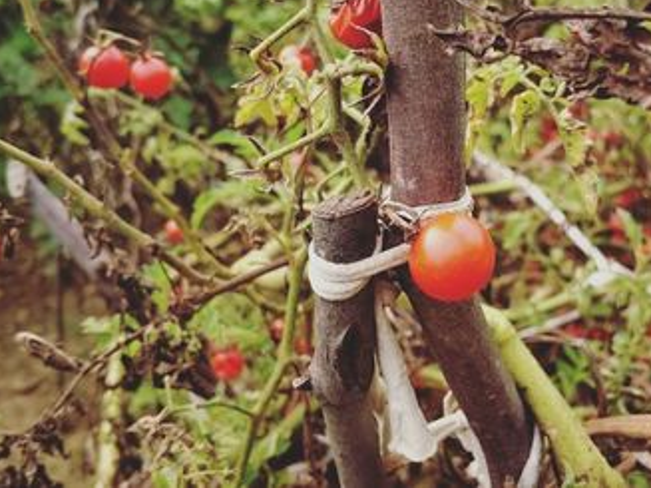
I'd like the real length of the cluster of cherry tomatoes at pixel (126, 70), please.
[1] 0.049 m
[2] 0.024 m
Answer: [1] 0.049 m
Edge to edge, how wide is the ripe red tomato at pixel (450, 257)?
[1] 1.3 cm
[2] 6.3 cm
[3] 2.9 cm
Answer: [3] 2.9 cm
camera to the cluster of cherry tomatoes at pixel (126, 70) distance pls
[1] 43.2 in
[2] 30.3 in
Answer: [2] 30.3 in
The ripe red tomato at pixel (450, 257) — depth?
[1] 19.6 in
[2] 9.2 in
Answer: [1] 19.6 in
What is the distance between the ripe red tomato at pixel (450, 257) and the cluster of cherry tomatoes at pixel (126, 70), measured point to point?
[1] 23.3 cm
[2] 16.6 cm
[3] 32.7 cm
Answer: [3] 32.7 cm
